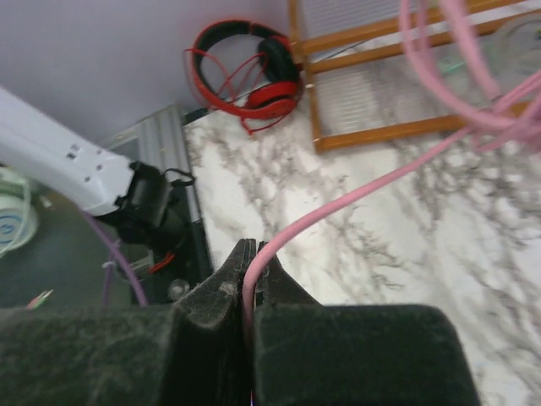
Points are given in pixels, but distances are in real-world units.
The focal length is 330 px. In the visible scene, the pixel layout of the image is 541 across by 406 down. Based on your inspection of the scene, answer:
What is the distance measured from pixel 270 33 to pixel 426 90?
26.9cm

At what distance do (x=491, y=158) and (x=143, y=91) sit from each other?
0.585m

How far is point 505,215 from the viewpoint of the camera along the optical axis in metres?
0.388

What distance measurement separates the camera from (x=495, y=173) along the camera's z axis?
41.5cm

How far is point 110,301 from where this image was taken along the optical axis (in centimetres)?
48.7

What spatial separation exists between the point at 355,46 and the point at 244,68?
0.203 meters

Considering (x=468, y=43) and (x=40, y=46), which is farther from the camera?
(x=40, y=46)

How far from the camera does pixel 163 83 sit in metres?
0.619

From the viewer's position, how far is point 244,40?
57.7 cm

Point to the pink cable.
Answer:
[363, 194]

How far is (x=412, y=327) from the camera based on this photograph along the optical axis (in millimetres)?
32

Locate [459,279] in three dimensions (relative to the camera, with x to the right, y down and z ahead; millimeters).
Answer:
(210, 83, 370)

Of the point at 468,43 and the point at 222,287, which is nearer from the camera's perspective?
the point at 222,287

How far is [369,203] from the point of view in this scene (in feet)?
1.462

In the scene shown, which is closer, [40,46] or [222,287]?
[222,287]

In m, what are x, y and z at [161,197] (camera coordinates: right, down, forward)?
(-0.139, -0.010, 0.414)

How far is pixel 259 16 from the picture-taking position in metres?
0.561

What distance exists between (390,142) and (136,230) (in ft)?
1.201
